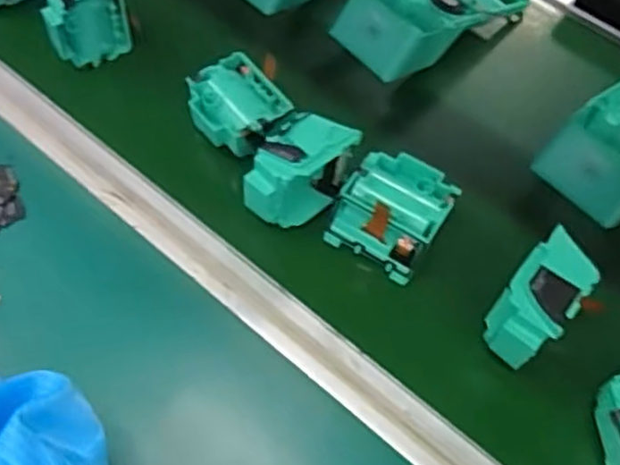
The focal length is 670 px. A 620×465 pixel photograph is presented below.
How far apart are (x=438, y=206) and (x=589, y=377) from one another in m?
0.163

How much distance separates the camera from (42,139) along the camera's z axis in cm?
54.2

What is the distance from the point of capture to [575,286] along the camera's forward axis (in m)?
0.435

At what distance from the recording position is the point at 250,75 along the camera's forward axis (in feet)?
1.833

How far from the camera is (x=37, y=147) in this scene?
539mm

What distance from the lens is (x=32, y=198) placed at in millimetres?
520

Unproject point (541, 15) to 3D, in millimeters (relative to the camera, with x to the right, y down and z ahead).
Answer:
(219, -204, 680)

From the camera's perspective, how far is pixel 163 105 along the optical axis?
647 millimetres

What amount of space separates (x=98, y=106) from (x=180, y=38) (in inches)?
4.01

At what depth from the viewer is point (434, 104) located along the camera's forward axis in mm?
613

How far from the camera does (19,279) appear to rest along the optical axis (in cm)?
48.4

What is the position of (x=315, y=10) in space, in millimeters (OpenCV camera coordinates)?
(2, -205, 651)

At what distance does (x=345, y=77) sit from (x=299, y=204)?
15.1cm

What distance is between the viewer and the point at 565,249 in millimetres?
449

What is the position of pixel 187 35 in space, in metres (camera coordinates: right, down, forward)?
(-0.119, -0.185, 0.650)
